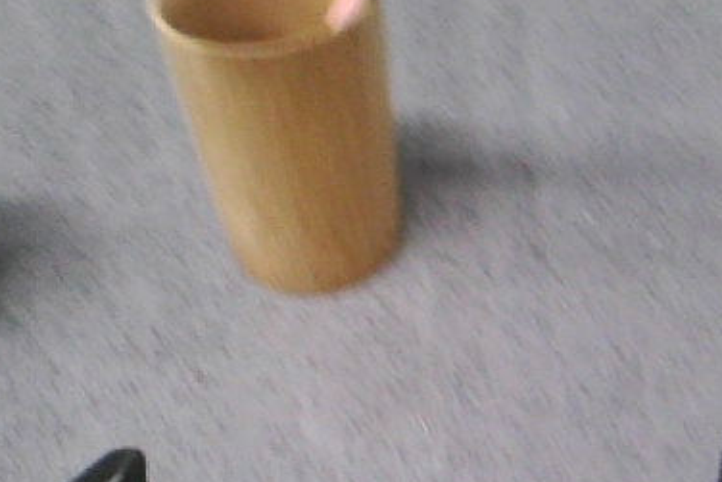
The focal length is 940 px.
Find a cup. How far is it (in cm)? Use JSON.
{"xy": [287, 102], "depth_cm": 32.5}
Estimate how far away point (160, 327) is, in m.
0.40
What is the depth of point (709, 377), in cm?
37.9
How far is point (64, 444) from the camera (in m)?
0.37
